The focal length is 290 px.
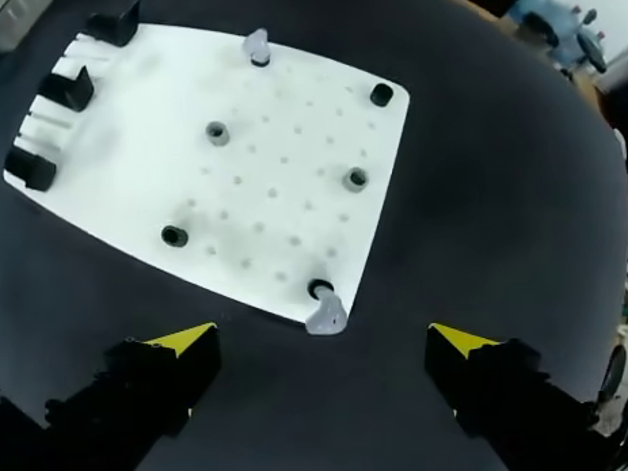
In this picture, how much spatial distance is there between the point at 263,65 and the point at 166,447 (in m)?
0.257

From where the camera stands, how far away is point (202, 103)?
0.152m

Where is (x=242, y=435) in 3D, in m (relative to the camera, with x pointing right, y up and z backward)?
(-0.046, -0.122, -0.141)

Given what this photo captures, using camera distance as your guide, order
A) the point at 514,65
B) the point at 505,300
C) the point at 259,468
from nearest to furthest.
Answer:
the point at 259,468 → the point at 505,300 → the point at 514,65

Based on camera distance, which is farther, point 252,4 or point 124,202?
point 252,4

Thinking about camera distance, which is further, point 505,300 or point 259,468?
point 505,300

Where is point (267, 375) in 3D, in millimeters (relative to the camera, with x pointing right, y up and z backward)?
(-27, -78, -147)

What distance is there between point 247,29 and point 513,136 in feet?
0.744

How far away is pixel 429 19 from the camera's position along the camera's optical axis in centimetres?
19.0

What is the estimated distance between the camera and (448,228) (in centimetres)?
16.8

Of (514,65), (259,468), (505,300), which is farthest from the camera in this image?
(514,65)

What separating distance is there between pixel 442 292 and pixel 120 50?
0.291m

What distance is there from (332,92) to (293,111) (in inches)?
1.12

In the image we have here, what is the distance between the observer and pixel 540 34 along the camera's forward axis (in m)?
0.939

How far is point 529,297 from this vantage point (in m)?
0.172

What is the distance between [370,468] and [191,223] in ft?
0.643

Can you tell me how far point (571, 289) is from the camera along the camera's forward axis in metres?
0.180

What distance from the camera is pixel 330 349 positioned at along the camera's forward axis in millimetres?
152

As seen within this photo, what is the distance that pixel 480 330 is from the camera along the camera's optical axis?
0.164 metres

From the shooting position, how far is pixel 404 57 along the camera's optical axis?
0.589ft

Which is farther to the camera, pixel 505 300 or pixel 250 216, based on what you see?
pixel 505 300

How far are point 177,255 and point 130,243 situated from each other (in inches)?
1.23

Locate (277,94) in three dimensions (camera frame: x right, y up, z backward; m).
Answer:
(-0.023, 0.085, -0.158)
